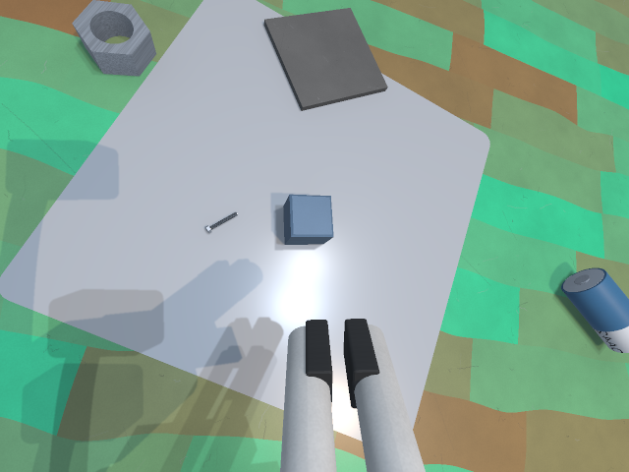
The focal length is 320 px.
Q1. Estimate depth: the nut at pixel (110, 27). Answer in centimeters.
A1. Approximately 22.0 centimeters.

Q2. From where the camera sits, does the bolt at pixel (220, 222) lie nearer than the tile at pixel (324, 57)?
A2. yes

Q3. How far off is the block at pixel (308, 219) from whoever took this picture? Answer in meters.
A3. Close to 0.204 meters.

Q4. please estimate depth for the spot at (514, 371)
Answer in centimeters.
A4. Roughly 24.9 centimeters from the viewpoint.

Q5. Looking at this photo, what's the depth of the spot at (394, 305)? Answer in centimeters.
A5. 23.6 centimeters.

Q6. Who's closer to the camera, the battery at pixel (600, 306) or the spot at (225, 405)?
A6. the spot at (225, 405)

